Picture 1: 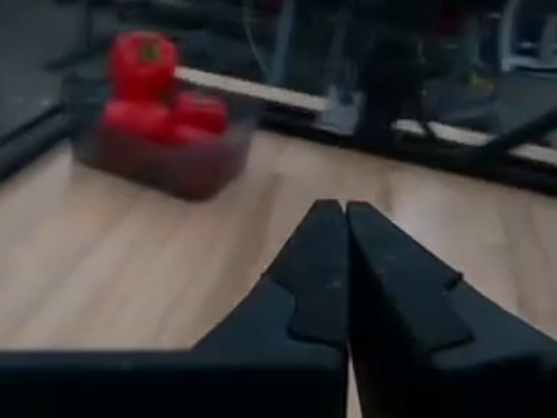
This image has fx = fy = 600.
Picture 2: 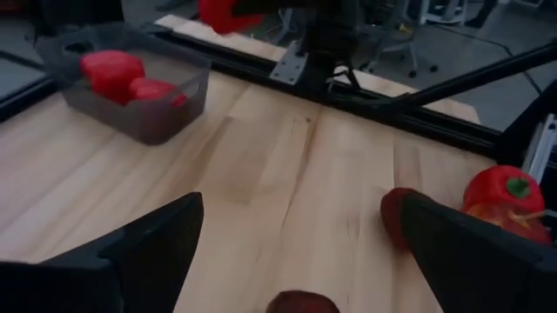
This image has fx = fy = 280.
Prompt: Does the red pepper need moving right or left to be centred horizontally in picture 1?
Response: right

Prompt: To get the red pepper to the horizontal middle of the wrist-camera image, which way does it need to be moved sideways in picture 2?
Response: right

